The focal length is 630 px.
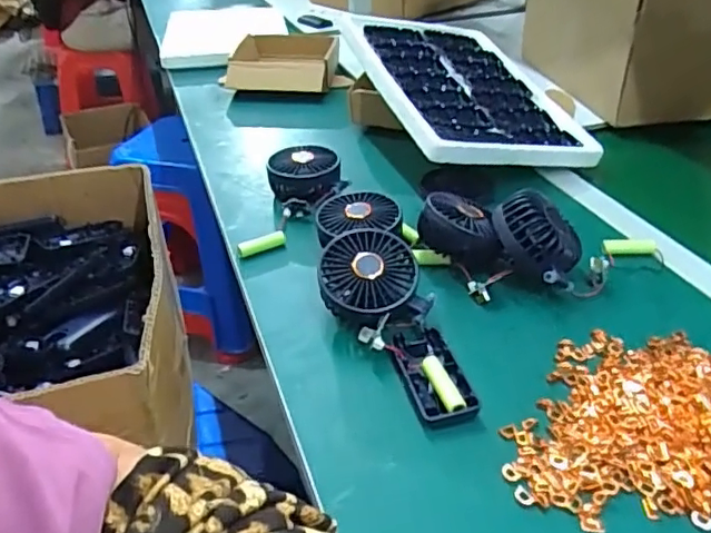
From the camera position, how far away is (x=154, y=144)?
1387mm

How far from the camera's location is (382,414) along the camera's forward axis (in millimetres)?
486

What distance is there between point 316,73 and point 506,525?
778 mm

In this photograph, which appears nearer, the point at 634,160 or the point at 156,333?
the point at 156,333

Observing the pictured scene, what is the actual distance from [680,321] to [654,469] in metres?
0.165

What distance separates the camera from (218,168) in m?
0.821

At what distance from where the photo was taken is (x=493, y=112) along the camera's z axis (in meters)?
0.785

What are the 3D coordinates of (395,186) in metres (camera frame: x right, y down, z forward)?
(0.049, -0.099, 0.763)

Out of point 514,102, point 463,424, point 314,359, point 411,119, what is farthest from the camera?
point 514,102

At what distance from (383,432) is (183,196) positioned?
0.955 metres

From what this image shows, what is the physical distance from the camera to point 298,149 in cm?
76.1

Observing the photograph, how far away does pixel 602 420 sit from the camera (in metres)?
0.464

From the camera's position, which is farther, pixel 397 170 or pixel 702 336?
pixel 397 170

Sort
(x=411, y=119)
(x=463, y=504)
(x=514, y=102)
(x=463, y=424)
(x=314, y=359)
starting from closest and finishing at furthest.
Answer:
(x=463, y=504), (x=463, y=424), (x=314, y=359), (x=411, y=119), (x=514, y=102)

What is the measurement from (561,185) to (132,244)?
1.641ft

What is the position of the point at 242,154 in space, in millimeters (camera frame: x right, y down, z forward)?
(-154, -154, 850)

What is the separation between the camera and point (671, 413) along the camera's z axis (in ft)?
1.518

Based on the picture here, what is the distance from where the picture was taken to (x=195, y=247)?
138.6 centimetres

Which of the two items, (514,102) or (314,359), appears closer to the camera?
(314,359)

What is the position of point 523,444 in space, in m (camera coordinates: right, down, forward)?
(0.117, 0.122, 0.456)

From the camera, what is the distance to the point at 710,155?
0.873m

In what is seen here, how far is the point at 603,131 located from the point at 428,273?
0.433 metres

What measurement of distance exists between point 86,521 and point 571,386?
357 mm
